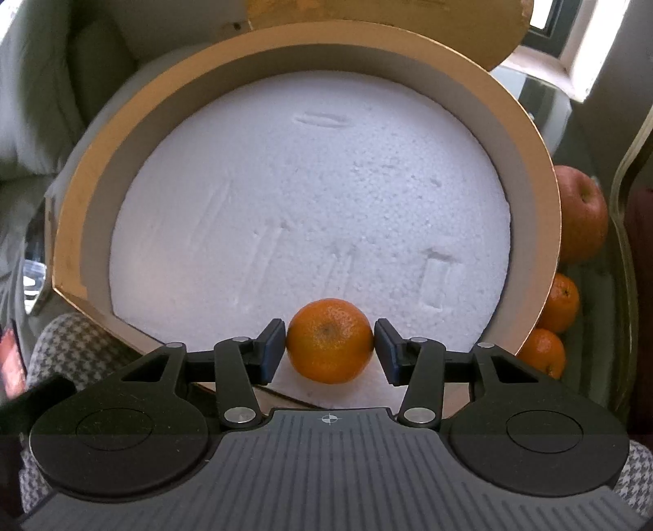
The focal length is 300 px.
estimated depth of the spot at pixel 343,455: 48 mm
the mandarin at pixel 329,341 camera distance: 131 mm
distance camera to the apple at pixel 581,213: 160 mm
lens-to-spot at pixel 440,266 distance: 203 mm
the round gold box at pixel 526,135 observed depth: 176 mm
depth at the spot at pixel 554,322: 171 mm
the spot at pixel 390,60 depth estimate: 246 mm
spatial distance the round gold box at pixel 526,135 to the mandarin at pixel 329,341: 197 mm
